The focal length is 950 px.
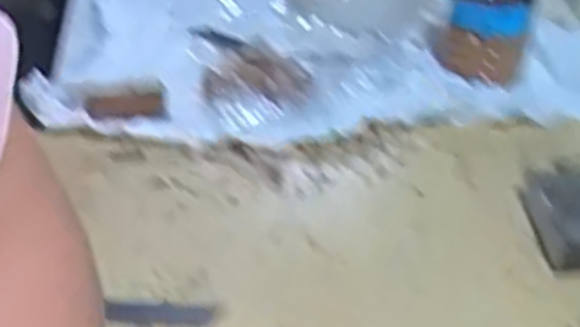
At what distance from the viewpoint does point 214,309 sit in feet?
1.70

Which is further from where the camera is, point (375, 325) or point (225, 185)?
point (225, 185)

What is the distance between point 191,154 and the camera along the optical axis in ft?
2.00

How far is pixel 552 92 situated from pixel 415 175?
0.625 feet

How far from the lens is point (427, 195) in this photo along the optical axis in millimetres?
593

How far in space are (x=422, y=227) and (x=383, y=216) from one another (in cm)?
2.5

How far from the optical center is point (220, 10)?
784 mm

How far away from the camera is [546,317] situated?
511mm

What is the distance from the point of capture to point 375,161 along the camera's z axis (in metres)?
0.62

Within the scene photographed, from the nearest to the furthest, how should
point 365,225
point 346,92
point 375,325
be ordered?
1. point 375,325
2. point 365,225
3. point 346,92

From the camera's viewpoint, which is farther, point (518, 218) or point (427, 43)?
point (427, 43)

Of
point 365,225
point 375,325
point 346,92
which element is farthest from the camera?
point 346,92

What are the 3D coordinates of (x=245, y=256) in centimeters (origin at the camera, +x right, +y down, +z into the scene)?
(-2.5, 5.3, 55.1)

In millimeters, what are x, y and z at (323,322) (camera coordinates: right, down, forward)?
(18, 85, 510)

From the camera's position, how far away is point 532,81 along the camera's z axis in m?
0.74

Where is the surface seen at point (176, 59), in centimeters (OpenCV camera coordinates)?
(-8.6, -7.9, 72.9)

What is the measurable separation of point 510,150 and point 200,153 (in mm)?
212

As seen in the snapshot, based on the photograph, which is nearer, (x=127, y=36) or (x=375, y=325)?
(x=375, y=325)

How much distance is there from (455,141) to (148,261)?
0.748 ft

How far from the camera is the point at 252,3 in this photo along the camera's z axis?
31.70 inches

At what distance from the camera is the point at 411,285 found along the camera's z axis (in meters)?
0.53

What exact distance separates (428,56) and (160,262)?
307mm

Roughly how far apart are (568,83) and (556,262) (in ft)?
0.79
